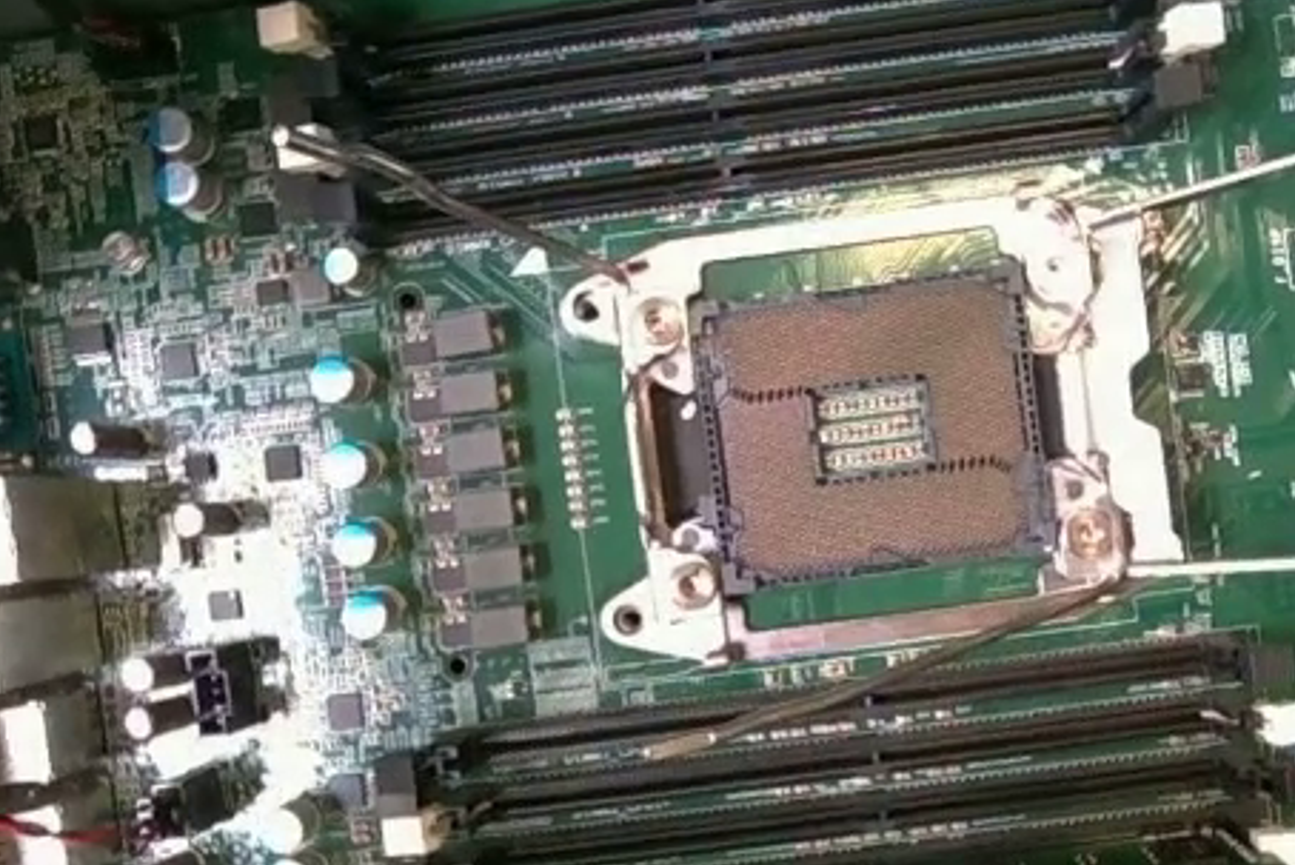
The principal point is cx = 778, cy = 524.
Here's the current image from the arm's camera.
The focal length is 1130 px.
Q1. In mm, what is the displacement from the camera's optical center to the CPU socket? Use the axes x right, y up, z forward.
A1. 14, 18, 201

